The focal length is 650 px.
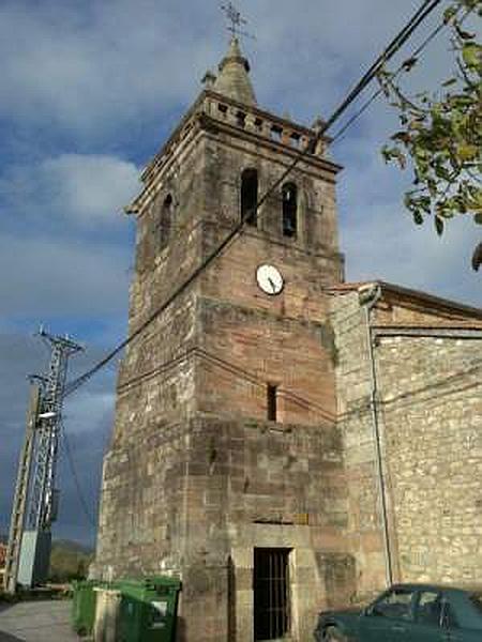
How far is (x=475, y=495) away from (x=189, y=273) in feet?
24.6

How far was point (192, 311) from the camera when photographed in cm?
1376

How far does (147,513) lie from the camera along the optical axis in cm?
1310

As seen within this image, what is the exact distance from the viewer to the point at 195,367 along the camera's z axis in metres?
13.0

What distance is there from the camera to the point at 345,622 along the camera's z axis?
28.2 ft

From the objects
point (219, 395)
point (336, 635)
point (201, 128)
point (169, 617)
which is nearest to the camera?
point (336, 635)

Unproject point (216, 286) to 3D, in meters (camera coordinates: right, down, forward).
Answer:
(-0.53, -0.76, 14.11)

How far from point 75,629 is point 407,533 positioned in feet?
22.5

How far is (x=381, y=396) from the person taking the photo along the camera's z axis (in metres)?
13.1

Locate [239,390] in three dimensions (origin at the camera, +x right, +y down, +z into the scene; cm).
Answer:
(-3, 142, 1331)

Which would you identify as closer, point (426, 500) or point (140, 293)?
point (426, 500)

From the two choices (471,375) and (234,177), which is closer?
(471,375)

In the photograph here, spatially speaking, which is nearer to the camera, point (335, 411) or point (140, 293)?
point (335, 411)

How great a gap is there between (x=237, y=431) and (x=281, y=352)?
2401mm

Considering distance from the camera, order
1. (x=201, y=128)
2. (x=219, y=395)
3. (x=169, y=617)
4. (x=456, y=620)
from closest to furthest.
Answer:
(x=456, y=620)
(x=169, y=617)
(x=219, y=395)
(x=201, y=128)

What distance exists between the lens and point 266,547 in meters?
12.2

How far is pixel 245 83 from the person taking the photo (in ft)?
59.9

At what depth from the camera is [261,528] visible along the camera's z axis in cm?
1224

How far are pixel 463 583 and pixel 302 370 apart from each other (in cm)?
555

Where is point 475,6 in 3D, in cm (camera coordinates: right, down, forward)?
(148, -198, 407)

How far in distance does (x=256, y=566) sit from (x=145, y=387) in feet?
16.4

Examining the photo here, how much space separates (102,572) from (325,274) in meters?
8.78

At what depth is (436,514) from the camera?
11.5 metres
